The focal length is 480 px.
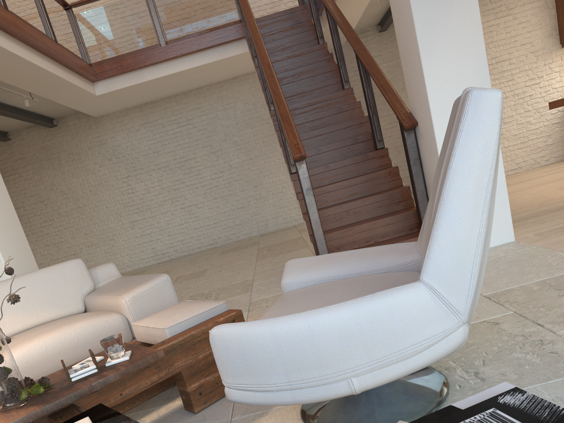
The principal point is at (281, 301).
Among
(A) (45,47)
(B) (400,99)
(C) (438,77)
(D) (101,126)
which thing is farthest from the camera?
(D) (101,126)

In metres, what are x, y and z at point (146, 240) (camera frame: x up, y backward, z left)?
(1.17, -9.35, 2.64)

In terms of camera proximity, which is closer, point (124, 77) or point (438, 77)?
point (438, 77)

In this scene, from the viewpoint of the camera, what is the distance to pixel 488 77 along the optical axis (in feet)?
11.0

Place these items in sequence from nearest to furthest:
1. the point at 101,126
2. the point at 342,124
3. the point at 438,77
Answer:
the point at 438,77, the point at 342,124, the point at 101,126

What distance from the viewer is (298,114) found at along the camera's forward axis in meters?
5.58

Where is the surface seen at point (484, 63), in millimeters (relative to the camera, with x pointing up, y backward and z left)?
(1645, -3328, -1403)

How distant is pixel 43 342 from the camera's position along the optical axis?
8.64 feet

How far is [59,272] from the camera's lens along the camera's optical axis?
3.39 meters

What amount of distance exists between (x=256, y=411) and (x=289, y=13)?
22.7ft

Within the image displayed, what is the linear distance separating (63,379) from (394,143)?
3510mm

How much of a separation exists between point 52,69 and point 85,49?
5.25ft

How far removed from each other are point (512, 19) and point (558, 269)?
247 inches

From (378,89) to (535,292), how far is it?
8.69 feet

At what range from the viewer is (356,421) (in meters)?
1.68

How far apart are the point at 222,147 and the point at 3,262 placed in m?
6.08

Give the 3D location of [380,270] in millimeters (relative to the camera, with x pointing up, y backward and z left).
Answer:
(127, -2007, -413)

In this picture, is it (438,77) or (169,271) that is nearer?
(438,77)

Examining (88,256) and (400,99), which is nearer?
(400,99)

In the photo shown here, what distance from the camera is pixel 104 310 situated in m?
3.18

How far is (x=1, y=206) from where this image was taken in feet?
12.2

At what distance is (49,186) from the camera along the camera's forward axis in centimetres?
906

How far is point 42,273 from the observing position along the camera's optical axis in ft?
10.9
